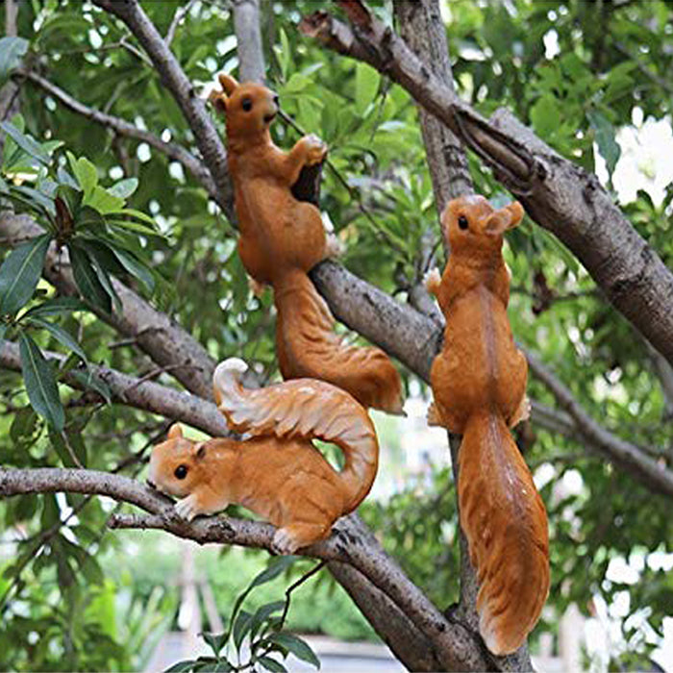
The spot at pixel (227, 403) has a depth from the camera of 1.21 meters.
The camera sees the orange squirrel figurine near (488, 419) at a depth of 1.23 meters.
From the lens, the spot at pixel (274, 188) is about 1.36 meters away.
